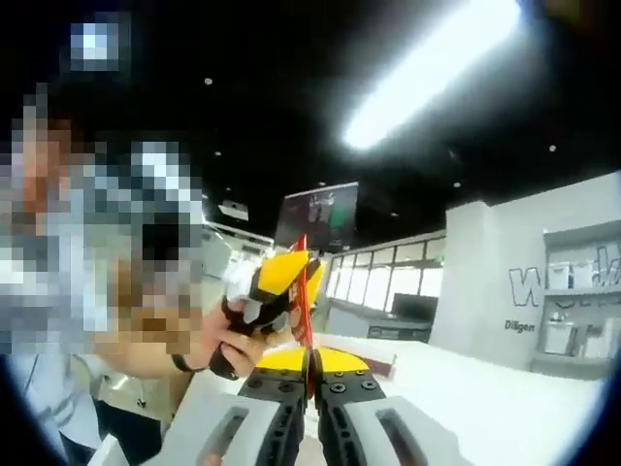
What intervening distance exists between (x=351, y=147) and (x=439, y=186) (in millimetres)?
1328

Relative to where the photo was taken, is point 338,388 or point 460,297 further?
point 460,297

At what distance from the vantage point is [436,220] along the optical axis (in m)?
3.15

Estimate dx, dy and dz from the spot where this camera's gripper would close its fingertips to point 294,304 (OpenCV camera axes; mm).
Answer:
(-27, -6, 58)

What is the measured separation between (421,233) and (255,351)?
13.849 ft

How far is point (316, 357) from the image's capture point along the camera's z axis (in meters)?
0.10

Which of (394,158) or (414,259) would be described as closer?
(394,158)

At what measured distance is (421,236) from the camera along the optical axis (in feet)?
12.51

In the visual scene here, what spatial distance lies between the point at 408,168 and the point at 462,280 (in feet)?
5.27

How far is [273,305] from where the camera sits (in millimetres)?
202

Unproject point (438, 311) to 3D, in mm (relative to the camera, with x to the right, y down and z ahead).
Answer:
(1753, 836, 2382)

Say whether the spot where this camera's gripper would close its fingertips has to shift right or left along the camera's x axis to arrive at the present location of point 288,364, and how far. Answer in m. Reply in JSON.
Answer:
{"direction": "left", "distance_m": 0.023}

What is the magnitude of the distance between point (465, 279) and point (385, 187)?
171.5 centimetres

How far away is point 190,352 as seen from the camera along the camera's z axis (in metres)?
0.21

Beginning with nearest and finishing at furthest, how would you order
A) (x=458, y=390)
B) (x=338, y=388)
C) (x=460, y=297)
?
(x=338, y=388), (x=458, y=390), (x=460, y=297)

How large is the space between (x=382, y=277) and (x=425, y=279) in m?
1.25

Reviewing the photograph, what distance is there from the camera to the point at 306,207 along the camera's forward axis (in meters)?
1.19

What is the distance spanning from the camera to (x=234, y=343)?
20.3 cm

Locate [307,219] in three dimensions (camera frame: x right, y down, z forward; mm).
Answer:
(-27, -176, 1162)

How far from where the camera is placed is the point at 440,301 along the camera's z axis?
2.40m

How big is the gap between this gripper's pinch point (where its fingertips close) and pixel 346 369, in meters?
0.04

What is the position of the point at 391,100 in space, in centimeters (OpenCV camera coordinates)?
(67.1, -126.8, 129.1)

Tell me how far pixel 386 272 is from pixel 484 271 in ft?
9.09

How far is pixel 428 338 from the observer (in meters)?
2.49

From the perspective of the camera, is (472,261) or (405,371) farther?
(472,261)

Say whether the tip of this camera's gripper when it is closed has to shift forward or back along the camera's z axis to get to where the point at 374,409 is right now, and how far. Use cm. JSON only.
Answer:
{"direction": "back", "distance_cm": 7.3}

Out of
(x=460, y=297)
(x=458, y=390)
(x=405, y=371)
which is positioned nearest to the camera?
(x=458, y=390)
